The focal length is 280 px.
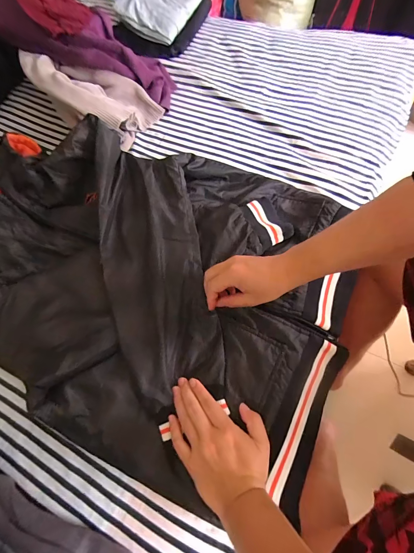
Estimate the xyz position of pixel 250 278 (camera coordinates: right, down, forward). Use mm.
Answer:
(60, 3, 383)

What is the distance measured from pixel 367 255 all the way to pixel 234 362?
0.238 m

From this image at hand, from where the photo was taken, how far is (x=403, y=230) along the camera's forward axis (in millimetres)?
306

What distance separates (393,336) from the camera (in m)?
0.853

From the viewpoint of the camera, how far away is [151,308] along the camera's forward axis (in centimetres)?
45.3

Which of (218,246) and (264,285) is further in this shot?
(218,246)

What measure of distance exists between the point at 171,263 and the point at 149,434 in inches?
10.16

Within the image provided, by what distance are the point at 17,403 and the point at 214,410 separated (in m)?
0.327

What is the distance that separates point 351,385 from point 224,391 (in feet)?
2.074

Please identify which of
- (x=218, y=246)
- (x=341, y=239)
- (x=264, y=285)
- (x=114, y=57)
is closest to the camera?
(x=341, y=239)

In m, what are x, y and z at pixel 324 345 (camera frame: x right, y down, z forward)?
(0.184, 0.109, 0.436)

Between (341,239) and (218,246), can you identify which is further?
(218,246)

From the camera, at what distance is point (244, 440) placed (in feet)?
1.202

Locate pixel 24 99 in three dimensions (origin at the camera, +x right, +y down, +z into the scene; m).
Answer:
(-0.481, -0.466, 0.733)

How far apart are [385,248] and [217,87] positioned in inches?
24.19

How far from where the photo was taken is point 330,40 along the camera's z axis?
29.12 inches

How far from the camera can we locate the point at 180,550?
352 mm

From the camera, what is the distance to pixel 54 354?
0.440m

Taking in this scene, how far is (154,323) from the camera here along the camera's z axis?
44.9 cm

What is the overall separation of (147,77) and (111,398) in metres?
0.692

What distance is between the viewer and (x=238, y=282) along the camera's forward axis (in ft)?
1.267

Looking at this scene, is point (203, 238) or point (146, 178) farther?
point (146, 178)

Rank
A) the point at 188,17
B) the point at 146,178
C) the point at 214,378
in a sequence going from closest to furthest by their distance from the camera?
the point at 214,378 < the point at 146,178 < the point at 188,17
